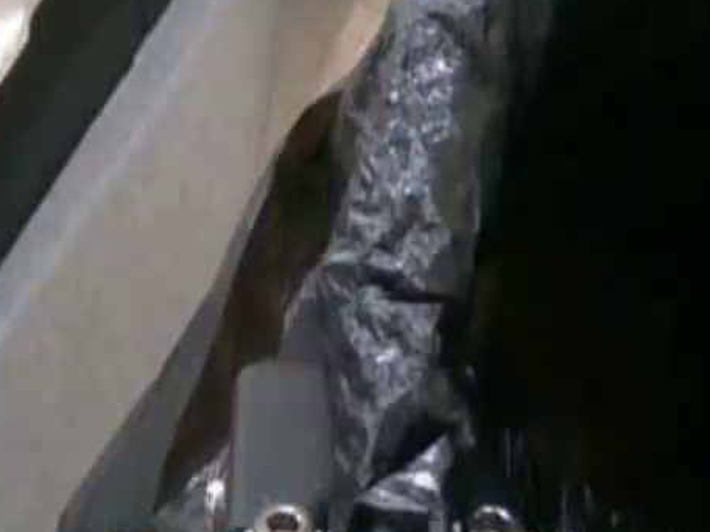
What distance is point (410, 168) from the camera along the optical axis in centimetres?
11.5

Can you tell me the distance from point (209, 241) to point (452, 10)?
1.800 feet

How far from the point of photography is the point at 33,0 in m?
0.415

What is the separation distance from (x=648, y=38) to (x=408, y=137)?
9.4cm

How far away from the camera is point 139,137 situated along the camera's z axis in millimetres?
542

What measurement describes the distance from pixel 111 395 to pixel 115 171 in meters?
0.118

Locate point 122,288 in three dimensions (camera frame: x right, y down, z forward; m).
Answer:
(-0.165, 0.012, 0.523)

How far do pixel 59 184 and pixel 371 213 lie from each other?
41.0 centimetres

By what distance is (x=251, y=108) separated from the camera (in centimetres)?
77.3

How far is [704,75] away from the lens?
0.642 feet

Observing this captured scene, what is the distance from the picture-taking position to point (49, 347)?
1.466 ft

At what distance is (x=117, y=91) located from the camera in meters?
0.544

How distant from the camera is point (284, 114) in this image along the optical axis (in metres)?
0.902

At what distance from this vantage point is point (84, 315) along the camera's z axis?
0.481 meters

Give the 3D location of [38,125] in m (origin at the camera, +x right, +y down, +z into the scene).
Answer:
(-0.193, -0.064, 0.449)

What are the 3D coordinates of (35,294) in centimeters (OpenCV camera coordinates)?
(-19.0, 1.2, 43.2)
